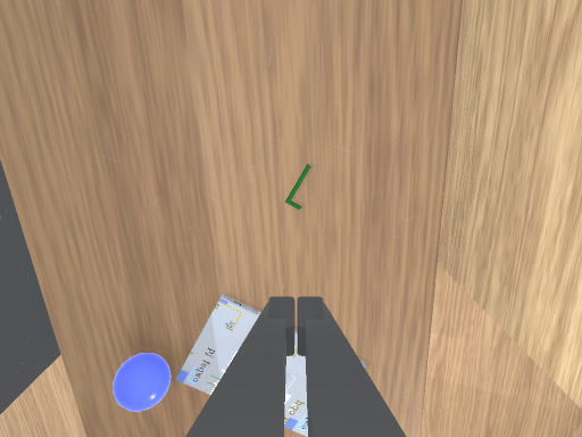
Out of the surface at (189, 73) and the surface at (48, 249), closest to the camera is the surface at (189, 73).
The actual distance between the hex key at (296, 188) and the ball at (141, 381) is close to 292 mm.
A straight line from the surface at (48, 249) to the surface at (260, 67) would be 335 mm long.
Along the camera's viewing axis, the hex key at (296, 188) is 359 mm out.
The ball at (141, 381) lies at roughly 378 mm from the camera.
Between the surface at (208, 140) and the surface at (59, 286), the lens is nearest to the surface at (208, 140).
